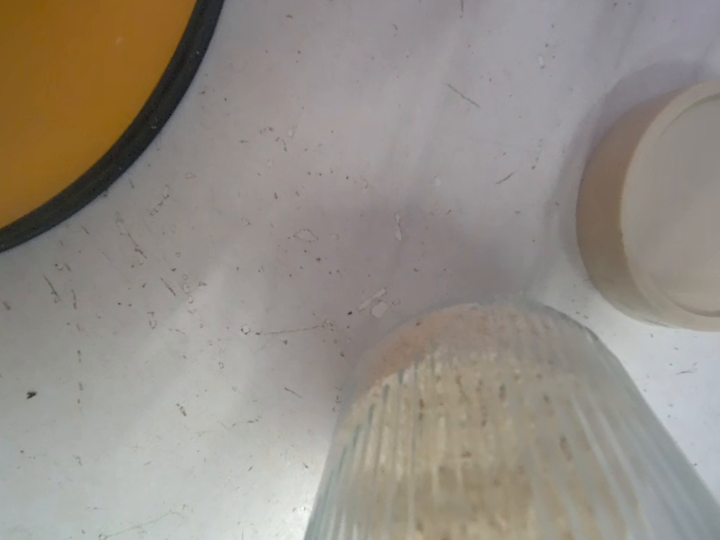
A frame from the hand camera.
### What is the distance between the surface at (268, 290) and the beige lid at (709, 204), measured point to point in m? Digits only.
0.154

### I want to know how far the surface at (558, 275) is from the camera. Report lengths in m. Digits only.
0.190

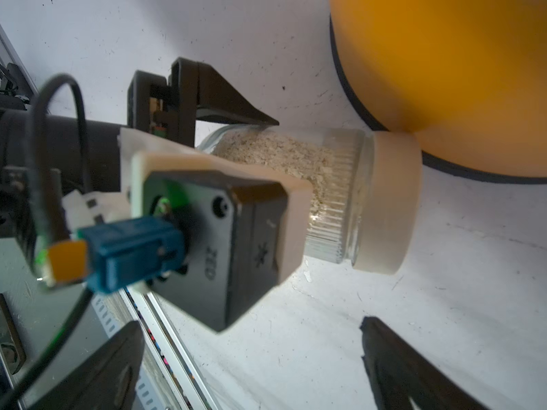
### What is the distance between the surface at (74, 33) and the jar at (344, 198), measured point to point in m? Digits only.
0.422

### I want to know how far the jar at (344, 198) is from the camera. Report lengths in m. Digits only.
0.123

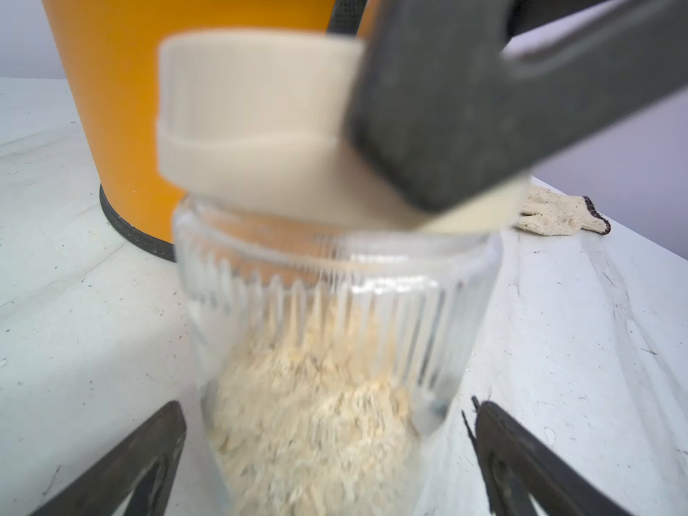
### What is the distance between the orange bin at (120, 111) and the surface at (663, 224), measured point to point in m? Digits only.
0.662

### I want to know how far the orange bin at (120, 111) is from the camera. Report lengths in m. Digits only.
0.156

